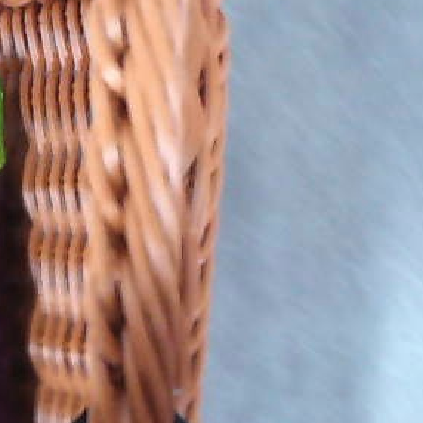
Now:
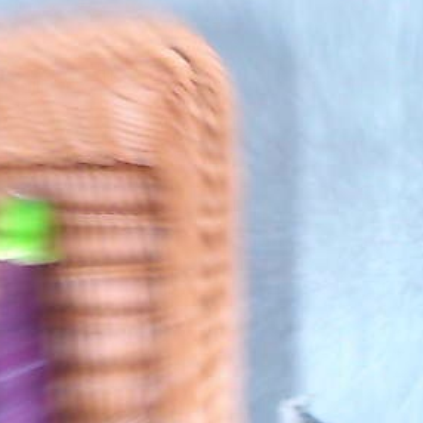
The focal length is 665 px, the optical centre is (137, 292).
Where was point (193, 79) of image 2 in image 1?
out of view
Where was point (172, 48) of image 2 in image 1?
out of view
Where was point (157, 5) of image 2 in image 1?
out of view
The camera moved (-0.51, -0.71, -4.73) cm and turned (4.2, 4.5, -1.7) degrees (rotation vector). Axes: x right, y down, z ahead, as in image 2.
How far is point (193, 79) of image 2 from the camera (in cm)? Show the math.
Same point in image 1: out of view, so can't triangulate
Depth ~ 21.9 cm
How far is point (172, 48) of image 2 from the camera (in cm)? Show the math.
Same point in image 1: out of view, so can't triangulate
Depth ~ 21.7 cm
